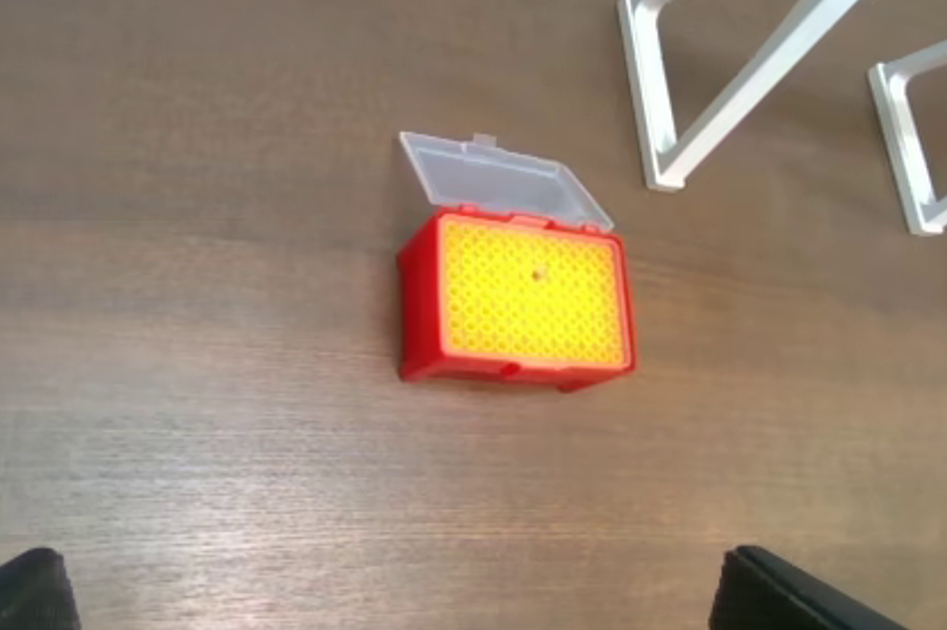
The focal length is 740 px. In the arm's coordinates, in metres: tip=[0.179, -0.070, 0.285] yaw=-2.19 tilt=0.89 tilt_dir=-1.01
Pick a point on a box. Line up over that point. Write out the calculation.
Box: pixel (517, 305)
Going straight down, the gripper lands at: (152, 576)
Gap right in the image ≈ 0.170 m
Gap up in the image ≈ 0.149 m
Image right, in the arm's axes = (cos(yaw), sin(yaw)) = (cos(-2.19), sin(-2.19)) = (-0.580, -0.814)
Image up, in the arm's axes = (-sin(yaw), cos(yaw)) = (0.814, -0.580)
Move = gap right × image right + gap up × image up = 0.170 × (-0.580, -0.814) + 0.149 × (0.814, -0.580) = (0.023, -0.225) m
Target = tip + move = (0.179, -0.070) + (0.023, -0.225) = (0.202, -0.295) m
Length of the move = √(0.023² + (-0.225)²) = 0.226 m
Lined up already (within 0.02 m)? 0.226 ≥ 0.02, so no
